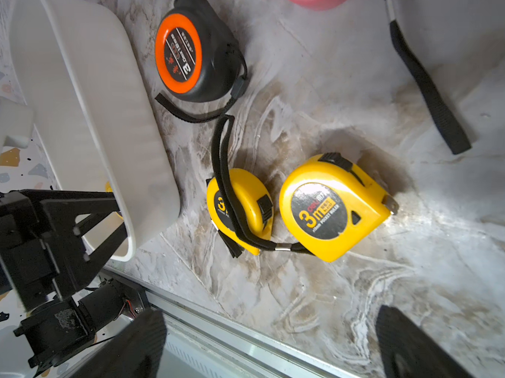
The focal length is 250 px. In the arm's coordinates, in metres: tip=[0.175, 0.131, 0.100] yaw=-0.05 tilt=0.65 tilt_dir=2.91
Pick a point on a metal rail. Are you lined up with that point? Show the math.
Metal rail: at (267, 346)
Going straight down, the gripper lands at: (341, 238)
Offset right in the image ≈ -0.075 m
Offset up in the image ≈ -0.166 m
Image right, in the arm's axes = (cos(yaw), sin(yaw)) = (cos(-0.05), sin(-0.05)) = (0.999, -0.050)
Image up, in the arm's axes = (-sin(yaw), cos(yaw)) = (0.050, 0.999)
Move = offset right × image right + offset up × image up = -0.075 × (0.999, -0.050) + (-0.166) × (0.050, 0.999) = (-0.083, -0.162) m
New position = tip + move = (0.175, 0.131) + (-0.083, -0.162) = (0.092, -0.031) m
Distance to move = √((-0.083)² + (-0.162)²) = 0.182 m
Lined up (within 0.02 m)? 0.182 ≥ 0.02, so no
